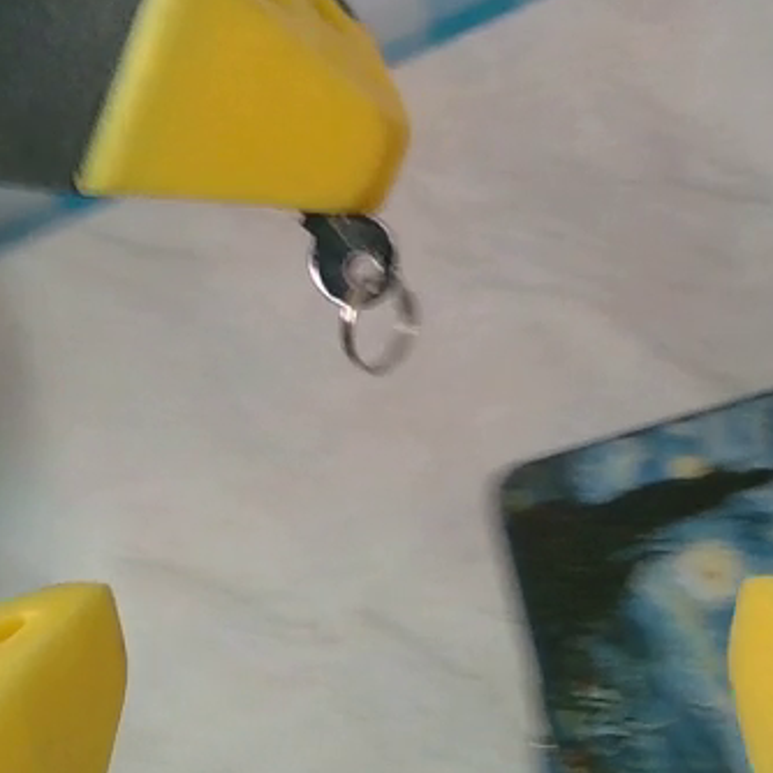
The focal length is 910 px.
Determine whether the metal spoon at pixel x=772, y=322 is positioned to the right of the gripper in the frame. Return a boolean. not in this picture
